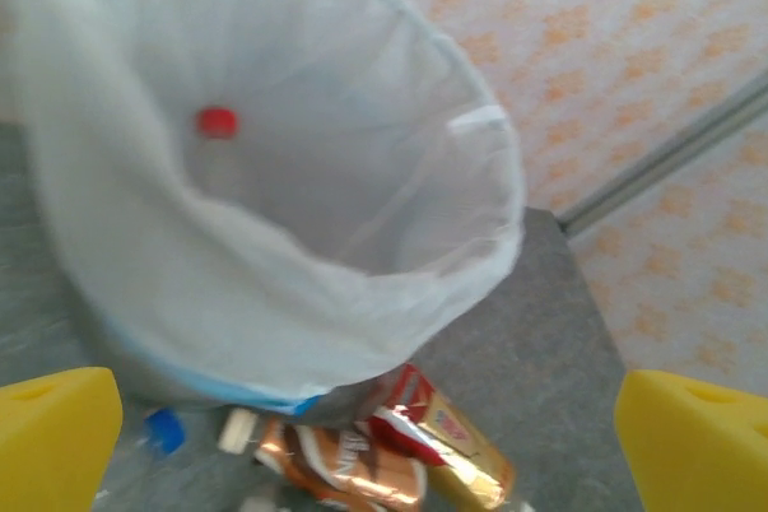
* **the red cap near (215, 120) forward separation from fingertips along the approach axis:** 32.8 cm.
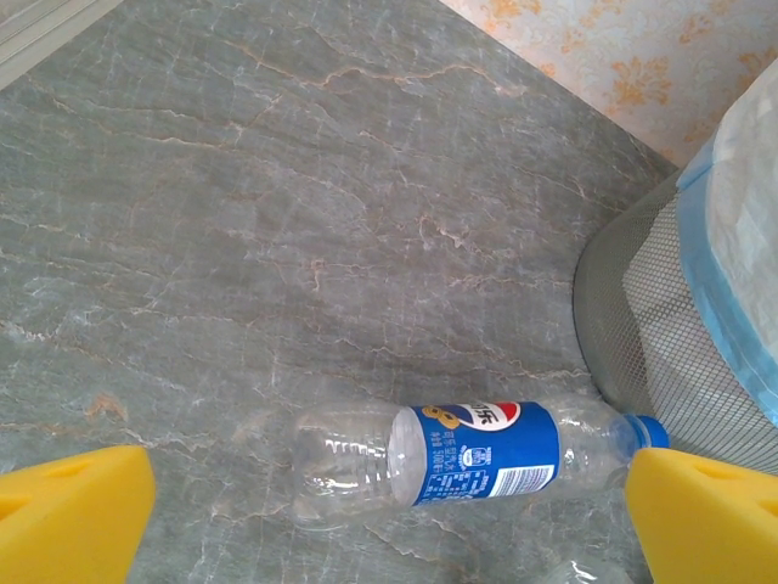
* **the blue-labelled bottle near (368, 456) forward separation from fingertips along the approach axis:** 13.4 cm.
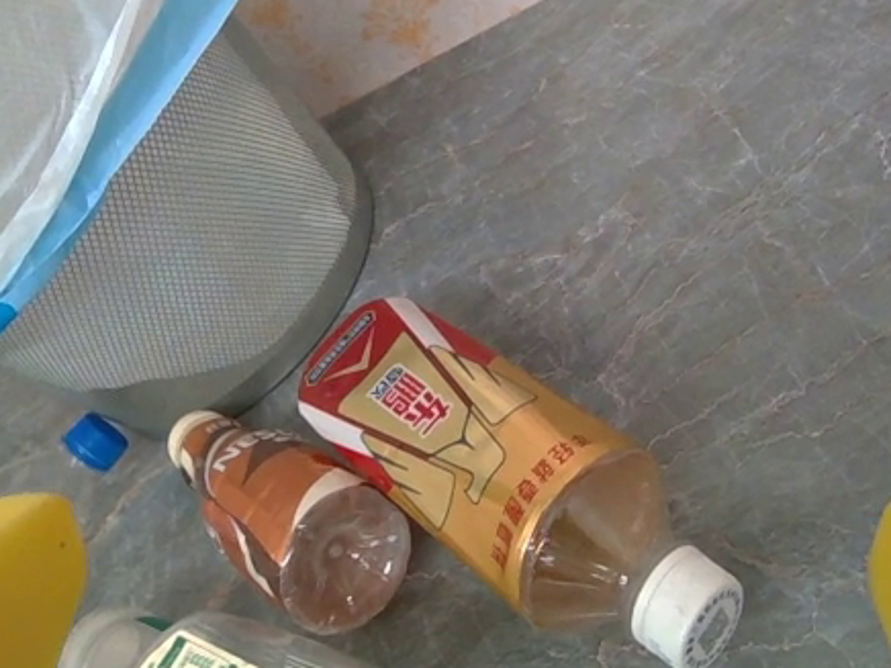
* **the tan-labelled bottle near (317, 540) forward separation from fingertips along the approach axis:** 13.5 cm.
